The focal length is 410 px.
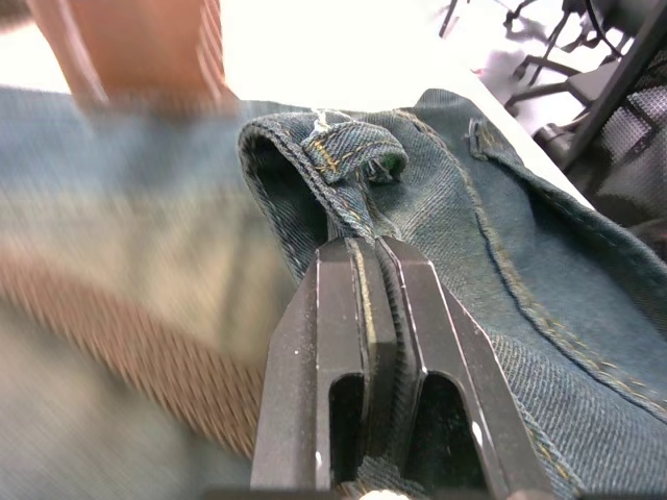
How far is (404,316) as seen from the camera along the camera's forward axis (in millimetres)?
64

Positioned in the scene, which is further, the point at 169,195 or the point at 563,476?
the point at 169,195

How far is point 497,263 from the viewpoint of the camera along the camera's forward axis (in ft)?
0.430

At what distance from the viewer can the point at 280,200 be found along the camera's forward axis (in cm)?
10.7

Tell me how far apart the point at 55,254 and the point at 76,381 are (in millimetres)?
44

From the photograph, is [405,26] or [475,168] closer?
[475,168]

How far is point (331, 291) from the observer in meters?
0.067

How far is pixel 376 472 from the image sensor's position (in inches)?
3.00

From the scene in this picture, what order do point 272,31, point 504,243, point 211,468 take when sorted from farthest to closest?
1. point 272,31
2. point 504,243
3. point 211,468

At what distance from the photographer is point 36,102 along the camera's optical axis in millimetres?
179

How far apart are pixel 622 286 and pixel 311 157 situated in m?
0.122

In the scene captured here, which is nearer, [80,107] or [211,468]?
[211,468]

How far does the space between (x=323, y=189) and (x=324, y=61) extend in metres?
0.231

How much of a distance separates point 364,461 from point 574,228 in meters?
0.123

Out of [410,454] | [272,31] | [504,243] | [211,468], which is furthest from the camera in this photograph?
[272,31]

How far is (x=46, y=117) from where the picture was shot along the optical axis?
0.570ft

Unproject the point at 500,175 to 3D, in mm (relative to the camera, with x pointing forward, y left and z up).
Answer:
(163, -68, 29)

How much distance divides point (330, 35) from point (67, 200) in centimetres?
24.6

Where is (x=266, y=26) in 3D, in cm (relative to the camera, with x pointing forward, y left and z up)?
(31.5, 4.9, 17.1)

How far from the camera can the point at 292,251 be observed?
0.103m

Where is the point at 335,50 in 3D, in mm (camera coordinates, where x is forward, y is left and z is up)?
(303, -4, 147)

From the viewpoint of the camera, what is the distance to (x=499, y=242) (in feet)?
0.448

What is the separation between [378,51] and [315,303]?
0.965 feet
